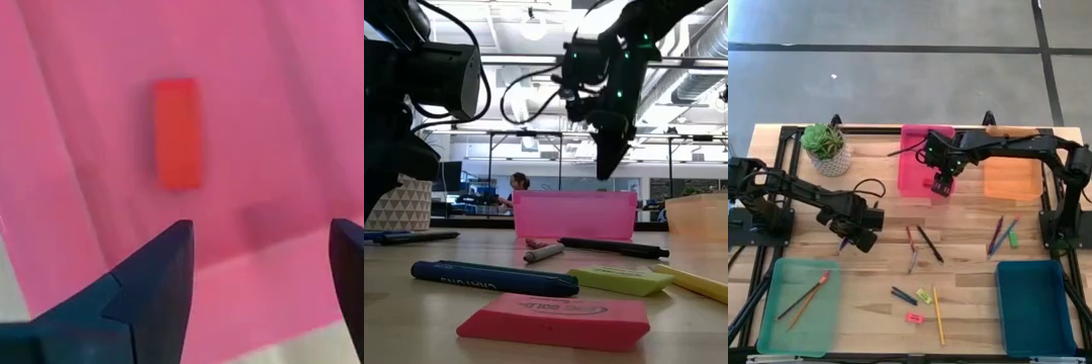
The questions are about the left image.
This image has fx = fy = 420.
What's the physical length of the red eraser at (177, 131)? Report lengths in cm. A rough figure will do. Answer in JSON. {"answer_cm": 5}
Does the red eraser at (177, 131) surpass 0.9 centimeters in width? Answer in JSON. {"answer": true}
